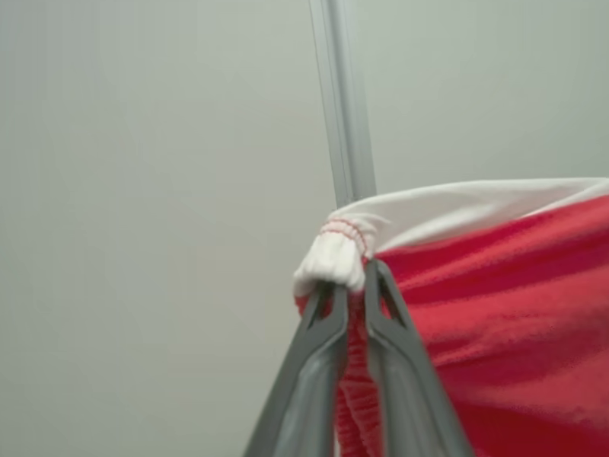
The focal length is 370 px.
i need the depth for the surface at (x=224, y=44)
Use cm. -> The surface at (x=224, y=44) sits about 49.0 cm away.
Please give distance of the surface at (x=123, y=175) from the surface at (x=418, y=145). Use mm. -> It comes to 415 mm.
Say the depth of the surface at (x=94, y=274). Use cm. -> 45.3 cm, roughly.
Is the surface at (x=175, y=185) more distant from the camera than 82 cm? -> no
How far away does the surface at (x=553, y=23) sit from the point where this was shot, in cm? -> 64.9 cm.
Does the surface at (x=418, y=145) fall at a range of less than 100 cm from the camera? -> yes
